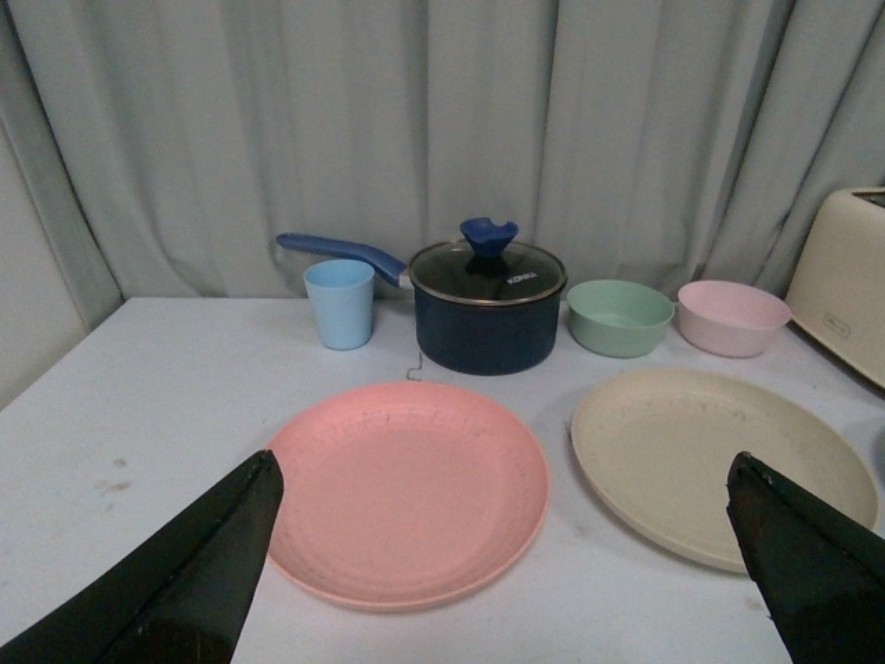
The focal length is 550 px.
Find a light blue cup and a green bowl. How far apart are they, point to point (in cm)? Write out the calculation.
Light blue cup: at (339, 284), depth ≈ 63.1 cm
Green bowl: at (631, 331), depth ≈ 58.6 cm
Difference in the image plane ≈ 32.3 cm
Depth difference = 63.1 − 58.6 = 4.5 cm
Straight-line distance = √(difference in the image plane² + depth difference²) = √(32.3² + 4.5²) = 32.6 cm
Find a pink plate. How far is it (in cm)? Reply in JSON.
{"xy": [416, 497], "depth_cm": 43.2}
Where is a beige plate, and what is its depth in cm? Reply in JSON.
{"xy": [658, 435], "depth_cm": 49.2}
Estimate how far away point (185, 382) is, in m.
0.568
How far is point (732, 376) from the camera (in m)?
0.533
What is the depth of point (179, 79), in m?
0.554
